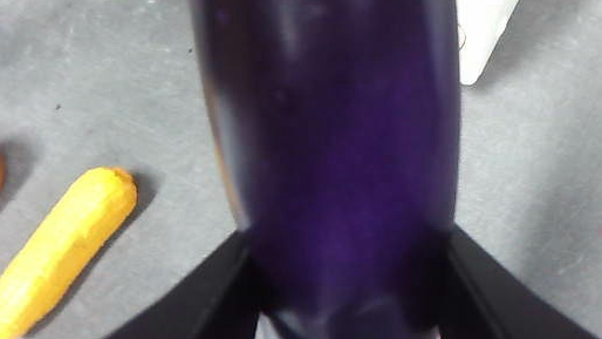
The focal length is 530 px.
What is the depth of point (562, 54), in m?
0.466
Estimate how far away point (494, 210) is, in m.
0.393
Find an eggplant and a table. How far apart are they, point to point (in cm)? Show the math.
Eggplant: pixel (326, 86), depth: about 7.4 cm
Table: pixel (594, 180), depth: about 40.2 cm
Offset in the image plane: about 20.0 cm
Depth offset = 40.2 - 7.4 = 32.8 cm
Distance = sqrt(offset in the image plane^2 + depth offset^2) = sqrt(20.0^2 + 32.8^2) = 38.4 cm
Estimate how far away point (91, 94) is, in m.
0.470
